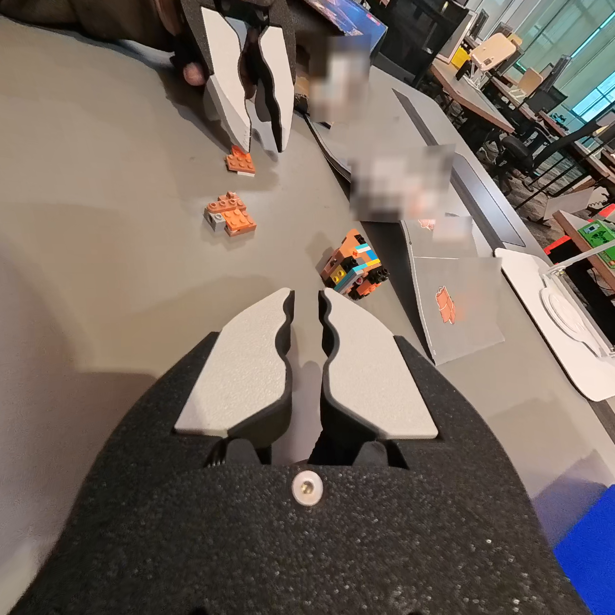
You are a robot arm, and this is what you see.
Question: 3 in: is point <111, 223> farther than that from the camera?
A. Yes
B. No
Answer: A. Yes

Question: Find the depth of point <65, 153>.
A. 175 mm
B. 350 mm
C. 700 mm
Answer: A. 175 mm

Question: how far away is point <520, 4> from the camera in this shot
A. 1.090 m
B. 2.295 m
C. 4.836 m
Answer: C. 4.836 m

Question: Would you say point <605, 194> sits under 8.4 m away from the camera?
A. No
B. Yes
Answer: B. Yes

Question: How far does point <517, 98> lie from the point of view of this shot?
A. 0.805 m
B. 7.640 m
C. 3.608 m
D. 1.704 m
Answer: C. 3.608 m

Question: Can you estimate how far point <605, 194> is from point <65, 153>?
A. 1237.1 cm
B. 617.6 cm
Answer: B. 617.6 cm

